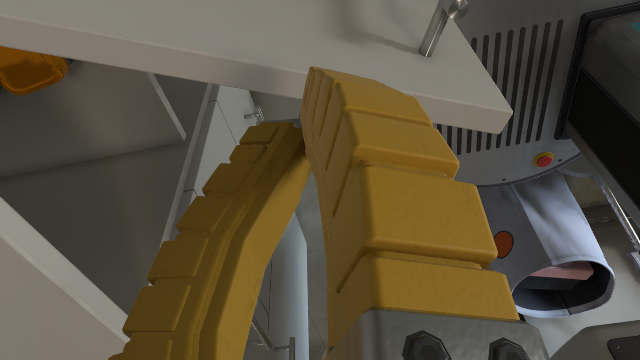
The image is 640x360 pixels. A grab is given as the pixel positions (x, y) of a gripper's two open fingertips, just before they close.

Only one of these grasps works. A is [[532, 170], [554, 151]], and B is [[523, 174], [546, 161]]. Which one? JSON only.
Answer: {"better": "A", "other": "finger_hits_object"}

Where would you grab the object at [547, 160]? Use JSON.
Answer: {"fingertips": [[532, 166], [556, 154]]}

